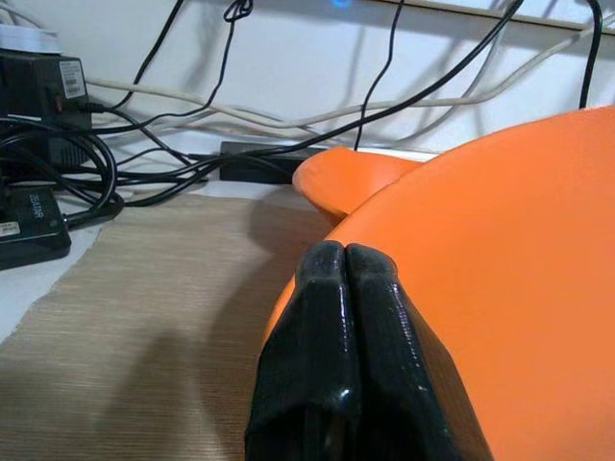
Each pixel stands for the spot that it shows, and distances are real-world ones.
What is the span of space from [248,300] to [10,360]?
4.79 inches

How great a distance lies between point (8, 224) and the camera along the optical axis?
250 mm

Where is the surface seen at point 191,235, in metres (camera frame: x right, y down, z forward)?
(-0.095, 0.002, 0.312)

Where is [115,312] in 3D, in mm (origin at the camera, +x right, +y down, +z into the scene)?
(-112, 45, 223)

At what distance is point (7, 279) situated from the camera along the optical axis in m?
0.241

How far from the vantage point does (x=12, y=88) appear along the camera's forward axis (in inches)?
13.61

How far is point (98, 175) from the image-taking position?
0.355 meters

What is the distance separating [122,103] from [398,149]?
343 mm

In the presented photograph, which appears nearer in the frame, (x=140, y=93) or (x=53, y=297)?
(x=53, y=297)

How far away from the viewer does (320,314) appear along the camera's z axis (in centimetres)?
6.5

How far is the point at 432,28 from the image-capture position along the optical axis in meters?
0.448

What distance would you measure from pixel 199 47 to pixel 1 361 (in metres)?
0.373

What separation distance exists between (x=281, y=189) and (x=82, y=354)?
0.271 m

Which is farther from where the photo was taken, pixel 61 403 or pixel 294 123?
pixel 294 123

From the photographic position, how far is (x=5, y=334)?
19.9cm

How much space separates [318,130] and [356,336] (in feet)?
1.432

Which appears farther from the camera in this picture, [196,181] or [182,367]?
[196,181]

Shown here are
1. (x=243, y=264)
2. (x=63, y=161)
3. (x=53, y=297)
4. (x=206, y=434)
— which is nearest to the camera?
(x=206, y=434)

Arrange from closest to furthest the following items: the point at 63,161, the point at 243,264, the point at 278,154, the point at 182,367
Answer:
the point at 182,367
the point at 243,264
the point at 63,161
the point at 278,154

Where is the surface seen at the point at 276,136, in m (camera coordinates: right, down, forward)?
(-0.042, -0.116, 0.469)

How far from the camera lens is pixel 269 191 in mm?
417

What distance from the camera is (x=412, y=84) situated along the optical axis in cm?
47.5

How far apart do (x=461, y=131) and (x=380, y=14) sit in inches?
7.16
